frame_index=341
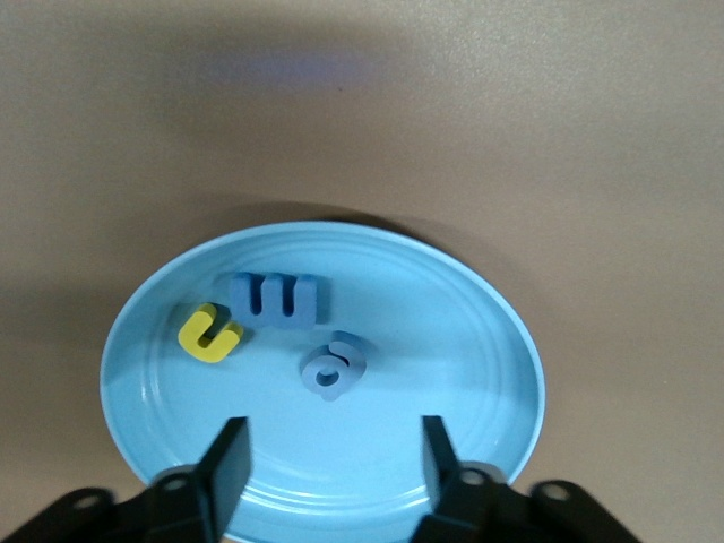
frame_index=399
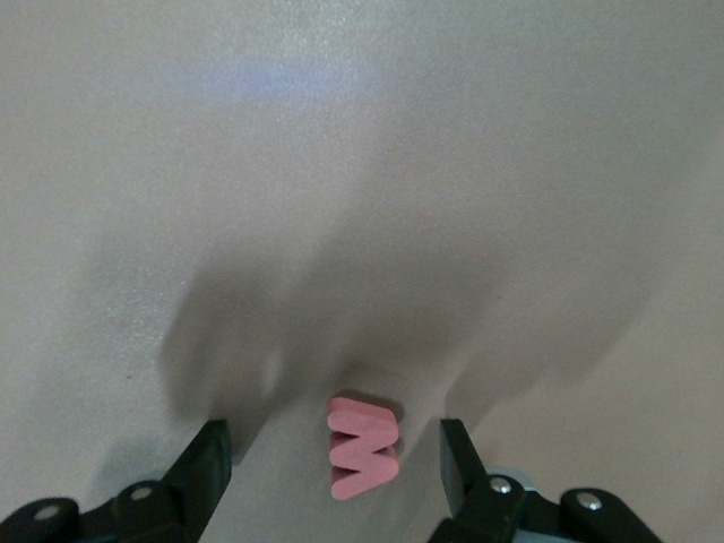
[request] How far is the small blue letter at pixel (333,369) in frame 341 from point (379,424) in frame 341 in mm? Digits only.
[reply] 43
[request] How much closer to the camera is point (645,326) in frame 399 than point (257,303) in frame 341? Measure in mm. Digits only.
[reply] 36
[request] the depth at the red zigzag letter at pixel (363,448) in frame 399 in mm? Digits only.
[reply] 147
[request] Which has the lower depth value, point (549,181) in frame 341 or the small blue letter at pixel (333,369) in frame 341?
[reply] point (549,181) in frame 341
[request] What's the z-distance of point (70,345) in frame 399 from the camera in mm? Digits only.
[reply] 136
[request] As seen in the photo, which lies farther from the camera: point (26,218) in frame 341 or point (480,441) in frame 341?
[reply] point (480,441) in frame 341
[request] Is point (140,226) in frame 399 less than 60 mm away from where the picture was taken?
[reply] no
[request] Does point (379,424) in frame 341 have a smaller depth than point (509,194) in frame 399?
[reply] no
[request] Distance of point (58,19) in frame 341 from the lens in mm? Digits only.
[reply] 148
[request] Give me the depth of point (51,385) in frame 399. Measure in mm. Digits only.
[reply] 138
